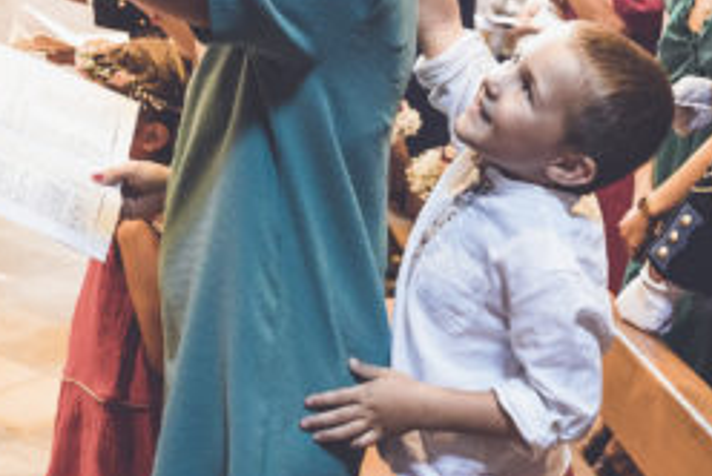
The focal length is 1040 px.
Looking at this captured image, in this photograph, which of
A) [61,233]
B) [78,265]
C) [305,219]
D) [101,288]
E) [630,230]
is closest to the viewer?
[305,219]

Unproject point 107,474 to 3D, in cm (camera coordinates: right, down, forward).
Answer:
(-37, 35, 161)

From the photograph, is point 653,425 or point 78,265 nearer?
point 653,425

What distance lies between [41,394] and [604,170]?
8.80 feet

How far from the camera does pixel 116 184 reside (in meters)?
1.36

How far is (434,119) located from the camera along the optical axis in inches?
137

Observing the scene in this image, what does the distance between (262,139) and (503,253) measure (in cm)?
31

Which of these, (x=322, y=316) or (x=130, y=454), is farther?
(x=130, y=454)

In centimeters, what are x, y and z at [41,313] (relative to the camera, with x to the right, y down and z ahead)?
(-126, 30, 423)

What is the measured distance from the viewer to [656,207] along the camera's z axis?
2027mm

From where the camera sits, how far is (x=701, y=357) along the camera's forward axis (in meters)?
2.23

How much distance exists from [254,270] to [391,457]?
0.33 m

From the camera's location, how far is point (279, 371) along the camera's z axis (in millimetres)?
1109

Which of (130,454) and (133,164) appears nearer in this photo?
(133,164)

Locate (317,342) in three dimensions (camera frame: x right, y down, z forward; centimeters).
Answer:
(-4, 11, 113)

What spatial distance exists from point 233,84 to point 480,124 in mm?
304

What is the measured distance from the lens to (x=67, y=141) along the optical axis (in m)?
1.36

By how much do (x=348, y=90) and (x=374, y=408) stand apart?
34 centimetres

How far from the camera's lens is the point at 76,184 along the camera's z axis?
52.8 inches

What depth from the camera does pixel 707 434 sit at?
1.15 meters

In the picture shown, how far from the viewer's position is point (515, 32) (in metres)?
2.16

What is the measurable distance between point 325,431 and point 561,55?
517mm

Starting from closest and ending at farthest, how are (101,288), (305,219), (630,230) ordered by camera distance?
(305,219)
(101,288)
(630,230)
